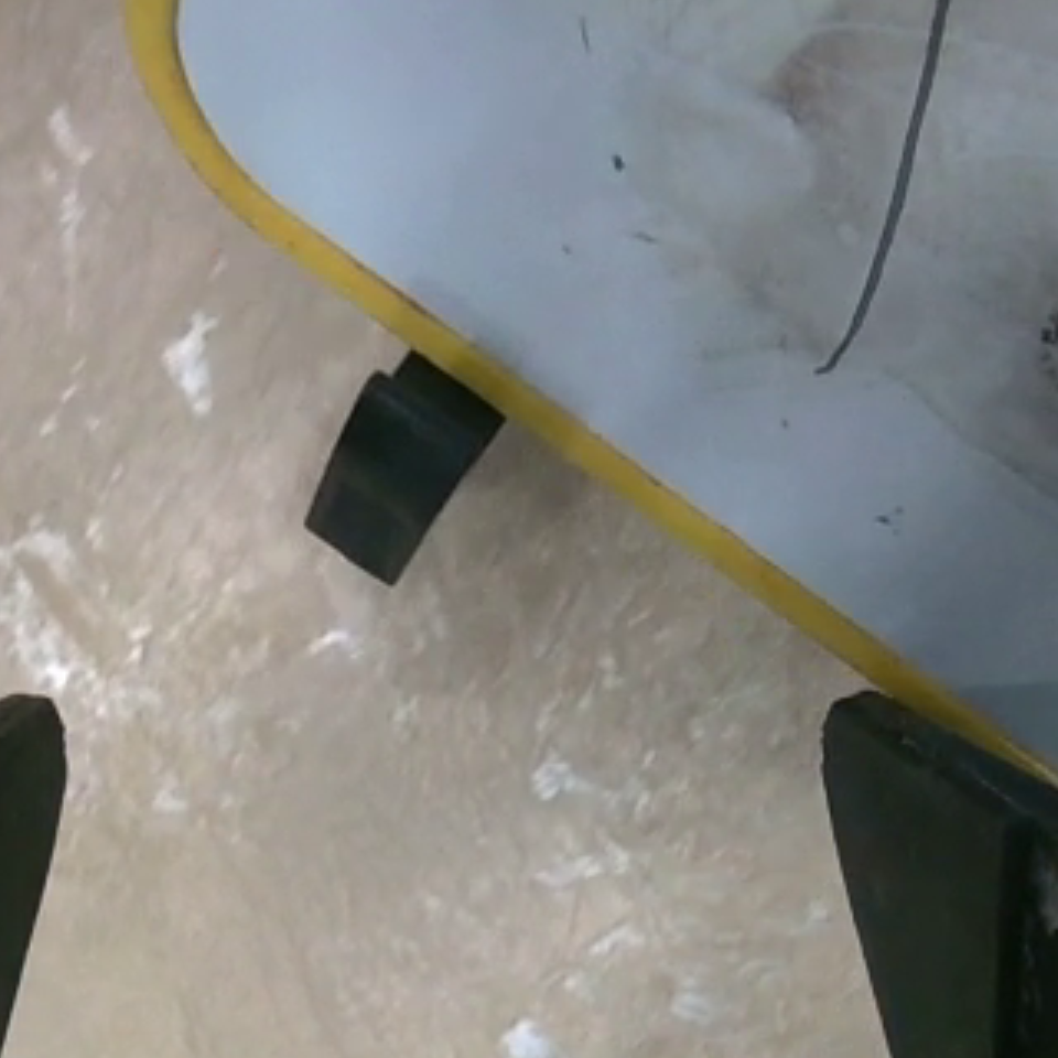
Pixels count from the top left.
Before the grasp: does the small black block fit within a 3 centimeters grip aperture?
A) Yes
B) No
Answer: A) Yes
How far off is the smooth white board located at (695, 104) from the small black block located at (405, 467)?
A) 3.2 centimeters
B) 5.3 centimeters
Answer: B) 5.3 centimeters
What's the depth of the smooth white board in this frame?
A) 8.1 centimeters
B) 14.0 centimeters
Answer: B) 14.0 centimeters
